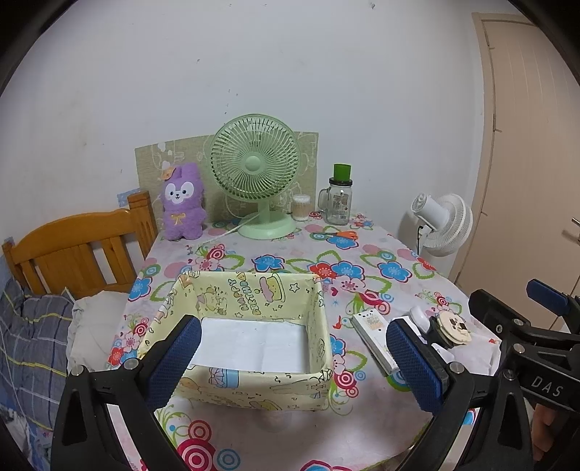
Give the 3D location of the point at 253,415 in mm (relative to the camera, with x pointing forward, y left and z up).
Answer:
(211, 46, -193)

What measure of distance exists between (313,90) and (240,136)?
35.4cm

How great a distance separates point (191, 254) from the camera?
1.724 feet

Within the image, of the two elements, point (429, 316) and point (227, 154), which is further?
point (227, 154)

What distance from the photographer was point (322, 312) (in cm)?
24.0

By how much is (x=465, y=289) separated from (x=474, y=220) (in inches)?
17.98

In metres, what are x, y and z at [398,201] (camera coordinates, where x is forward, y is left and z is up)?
(0.892, -0.472, 0.227)

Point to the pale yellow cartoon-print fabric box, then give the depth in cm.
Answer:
(253, 384), 17.1 cm

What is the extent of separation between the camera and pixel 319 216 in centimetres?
75.1

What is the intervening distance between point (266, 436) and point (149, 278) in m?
0.411

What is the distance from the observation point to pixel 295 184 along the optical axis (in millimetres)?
733

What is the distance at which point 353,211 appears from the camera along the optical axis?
79.8 centimetres

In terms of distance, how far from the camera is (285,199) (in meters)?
0.747

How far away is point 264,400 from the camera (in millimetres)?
194

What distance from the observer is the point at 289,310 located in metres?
0.318

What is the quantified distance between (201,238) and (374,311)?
494 millimetres

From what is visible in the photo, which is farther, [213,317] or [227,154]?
[227,154]

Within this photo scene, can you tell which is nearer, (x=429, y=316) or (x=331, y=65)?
(x=429, y=316)
